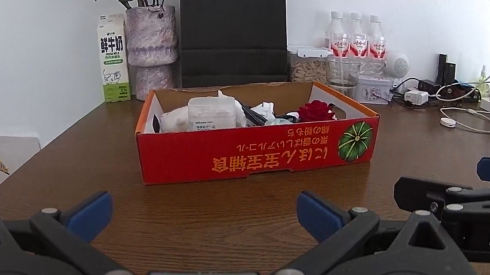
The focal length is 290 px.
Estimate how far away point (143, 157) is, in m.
0.342
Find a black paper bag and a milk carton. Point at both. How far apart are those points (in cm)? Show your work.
Black paper bag: at (233, 28), depth ≈ 66.3 cm
Milk carton: at (113, 58), depth ≈ 72.3 cm
Gap in the image plane ≈ 31.1 cm
Depth gap = 72.3 - 66.3 = 6.0 cm
Straight-line distance = √(gap in the image plane² + depth gap²) = √(31.1² + 6.0²) = 31.7 cm
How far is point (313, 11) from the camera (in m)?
0.727
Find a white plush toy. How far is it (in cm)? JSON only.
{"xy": [174, 120], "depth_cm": 46.1}
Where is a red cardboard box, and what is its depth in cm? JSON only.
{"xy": [254, 159], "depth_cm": 35.5}
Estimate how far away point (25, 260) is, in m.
0.057
